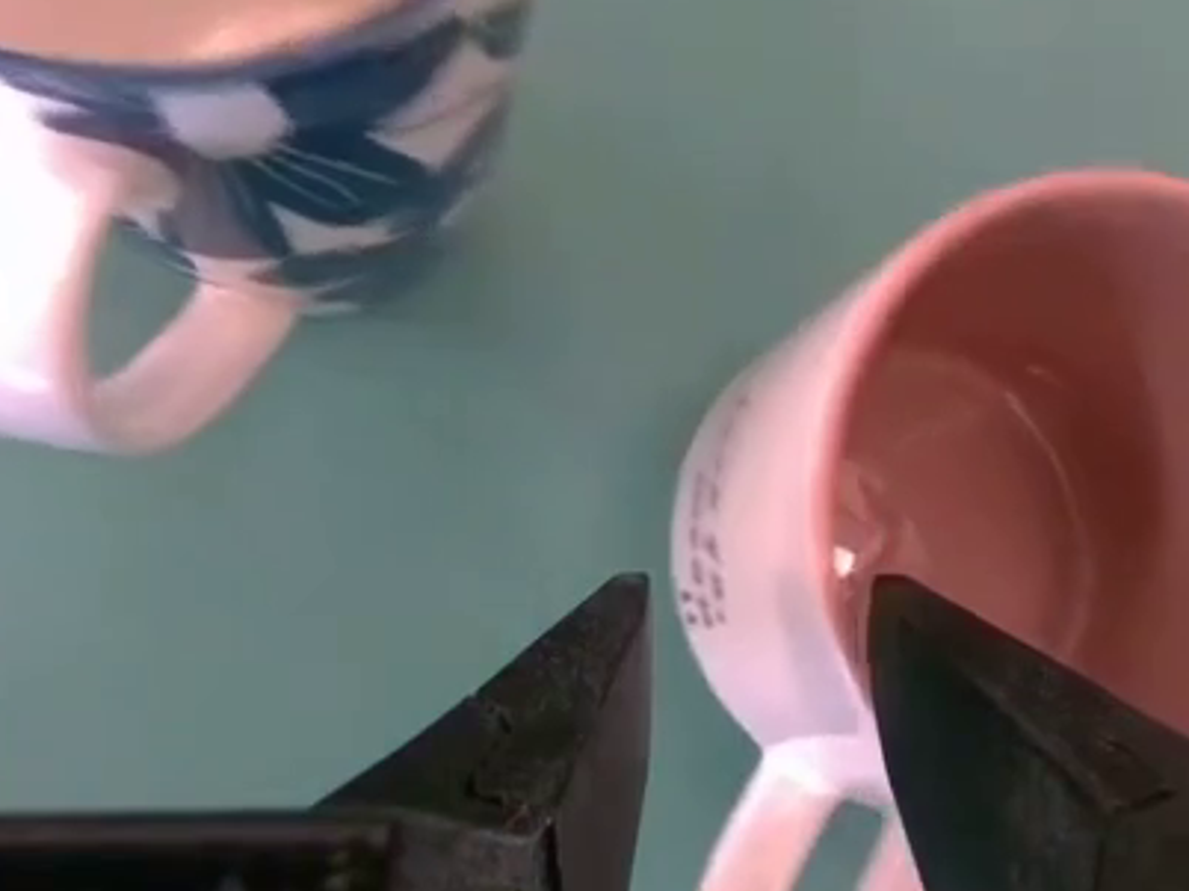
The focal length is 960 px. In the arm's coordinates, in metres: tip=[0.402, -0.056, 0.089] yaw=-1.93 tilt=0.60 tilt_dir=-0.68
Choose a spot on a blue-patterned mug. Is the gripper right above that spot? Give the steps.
Blue-patterned mug: at (288, 113)
Where the gripper would land: (637, 635)
Error right in the image ≈ -0.053 m
Error up in the image ≈ 0.050 m
Image right, in the arm's axes = (cos(yaw), sin(yaw)) = (cos(-1.93), sin(-1.93)) = (-0.352, -0.936)
Image up, in the arm's axes = (-sin(yaw), cos(yaw)) = (0.936, -0.352)
Move = error right × image right + error up × image up = -0.053 × (-0.352, -0.936) + 0.050 × (0.936, -0.352) = (0.065, 0.032) m
Goal = tip + move = (0.402, -0.056) + (0.065, 0.032) = (0.467, -0.024) m
Distance to move = √(0.065² + 0.032²) = 0.072 m
Lined up (within 0.02 m)? 0.072 ≥ 0.02, so no
